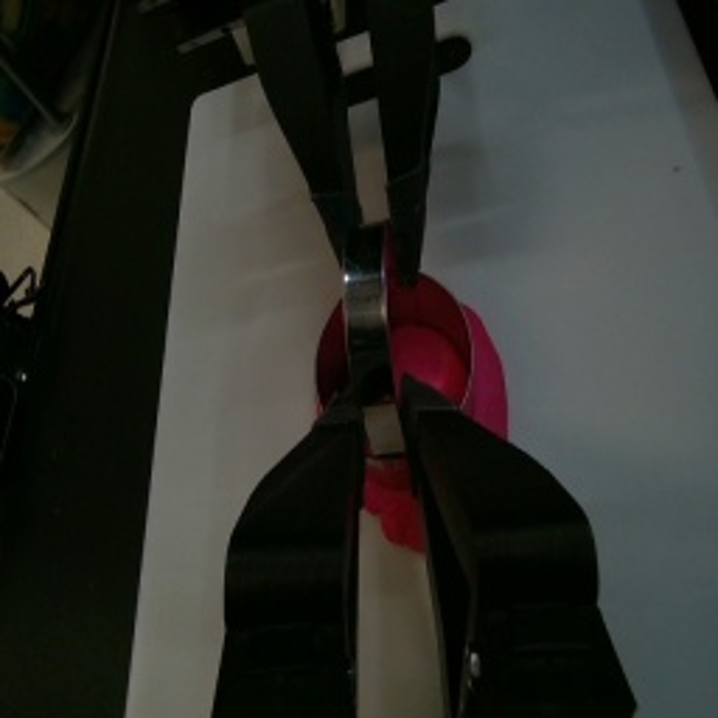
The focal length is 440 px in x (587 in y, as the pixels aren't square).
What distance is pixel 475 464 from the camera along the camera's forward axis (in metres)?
0.09

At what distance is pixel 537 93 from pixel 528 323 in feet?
0.33

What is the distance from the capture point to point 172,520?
7.98 inches

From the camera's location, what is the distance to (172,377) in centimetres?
22.9

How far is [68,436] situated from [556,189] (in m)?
0.27

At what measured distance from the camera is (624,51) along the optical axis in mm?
219

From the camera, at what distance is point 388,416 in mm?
121

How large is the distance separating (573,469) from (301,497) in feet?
0.41

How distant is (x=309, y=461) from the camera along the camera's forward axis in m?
0.10

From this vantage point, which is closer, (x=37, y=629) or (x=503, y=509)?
(x=503, y=509)

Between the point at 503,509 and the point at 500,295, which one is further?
the point at 500,295

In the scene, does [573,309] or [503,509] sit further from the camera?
[573,309]

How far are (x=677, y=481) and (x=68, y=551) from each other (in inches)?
10.52

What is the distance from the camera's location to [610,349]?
0.18m

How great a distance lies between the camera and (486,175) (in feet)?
0.72

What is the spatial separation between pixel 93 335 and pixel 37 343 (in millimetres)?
40

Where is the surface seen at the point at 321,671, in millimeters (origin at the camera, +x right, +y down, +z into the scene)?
(-6, 35, 66)

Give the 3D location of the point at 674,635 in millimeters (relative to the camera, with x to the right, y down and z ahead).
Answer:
(103, 67, 142)

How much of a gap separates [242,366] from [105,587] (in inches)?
3.94

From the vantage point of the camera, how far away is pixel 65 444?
23.5cm

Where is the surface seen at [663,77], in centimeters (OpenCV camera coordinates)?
(14.6, -10.2, 20.9)
